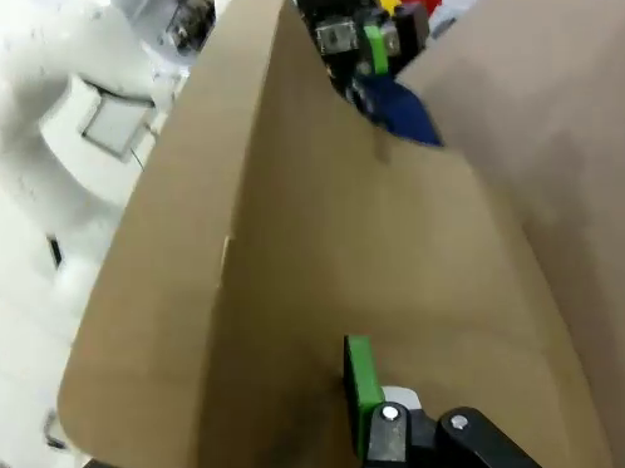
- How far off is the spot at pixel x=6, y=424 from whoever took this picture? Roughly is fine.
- Roughly 1.16 metres from the viewpoint.
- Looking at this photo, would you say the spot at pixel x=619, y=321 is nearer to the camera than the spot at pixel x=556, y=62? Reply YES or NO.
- YES
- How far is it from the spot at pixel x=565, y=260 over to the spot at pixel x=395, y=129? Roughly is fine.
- 0.24 metres
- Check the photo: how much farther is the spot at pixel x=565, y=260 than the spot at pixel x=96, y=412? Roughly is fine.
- The spot at pixel x=565, y=260 is 0.20 metres farther back.
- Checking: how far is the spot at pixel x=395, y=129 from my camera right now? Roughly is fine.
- Depth: 0.46 metres.
